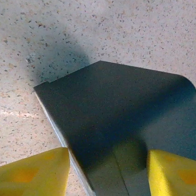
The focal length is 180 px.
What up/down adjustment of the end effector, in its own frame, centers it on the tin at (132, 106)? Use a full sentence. The up/down move of the end effector in its own frame that lines it up with the tin at (132, 106) is 0.023m up.
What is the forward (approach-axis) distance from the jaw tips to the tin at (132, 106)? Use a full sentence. The forward offset of the tin at (132, 106) from the gripper's fingertips along the approach axis is 0.015m.
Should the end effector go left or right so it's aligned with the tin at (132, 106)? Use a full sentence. With the gripper as reference, the tin at (132, 106) sits to the right.
